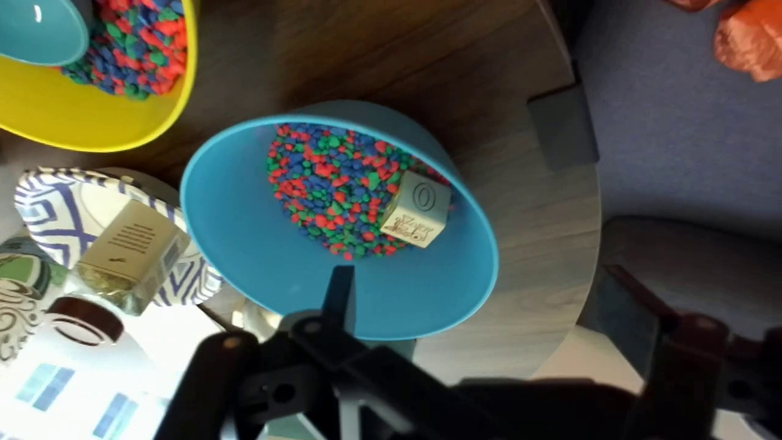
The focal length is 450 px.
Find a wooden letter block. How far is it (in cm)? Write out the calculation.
Pixel: (417, 210)
Edge pixels: (405, 242), (432, 179)
Size in pixels = √((432 − 405)² + (242 − 179)²) = 69 px
Real size ≈ 4.0 cm
Depth = focal length × real size ÷ size in pixels = 450 × 4.0 ÷ 69 = 26.1 cm
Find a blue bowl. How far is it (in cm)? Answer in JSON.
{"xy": [236, 201], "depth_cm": 27.4}
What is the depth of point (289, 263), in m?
0.308
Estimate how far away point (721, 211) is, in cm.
102.7
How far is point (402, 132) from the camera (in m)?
0.202
